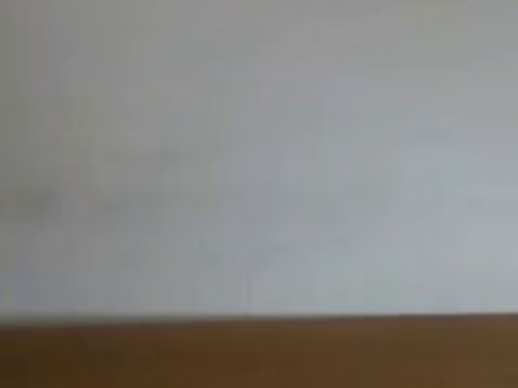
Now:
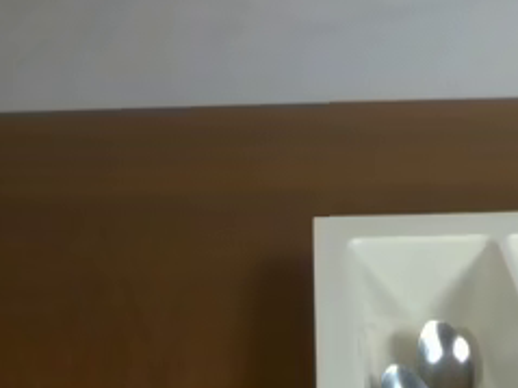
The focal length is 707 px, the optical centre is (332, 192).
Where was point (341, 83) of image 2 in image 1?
[232, 299]
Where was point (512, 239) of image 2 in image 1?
out of view
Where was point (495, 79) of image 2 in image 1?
[362, 299]
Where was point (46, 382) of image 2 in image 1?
out of view
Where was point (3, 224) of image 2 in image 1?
out of view
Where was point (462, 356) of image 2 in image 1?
out of view
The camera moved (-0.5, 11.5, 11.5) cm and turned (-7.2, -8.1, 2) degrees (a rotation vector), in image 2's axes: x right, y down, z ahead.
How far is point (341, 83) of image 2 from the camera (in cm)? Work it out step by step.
Match in image 1: (232, 299)
Lens distortion: small
With the camera's turn undone = (232, 299) rotated by (7.2, 8.1, -2) degrees = (335, 210)
Shift in y = 210 - 83 = 127 px
Pixels from centre = 210 - 192 = 18 px
Depth = (focal length * move down - pixels from centre * move ahead) / shift = (707 * 11.5 - 18 * 11.5) / 127 = (8130.5 - 207) / 127 = 7923.5 / 127 = 62.4 cm
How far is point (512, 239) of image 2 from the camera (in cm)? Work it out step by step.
Match in image 1: out of view, so can't triangulate
Depth ~ 35.3 cm
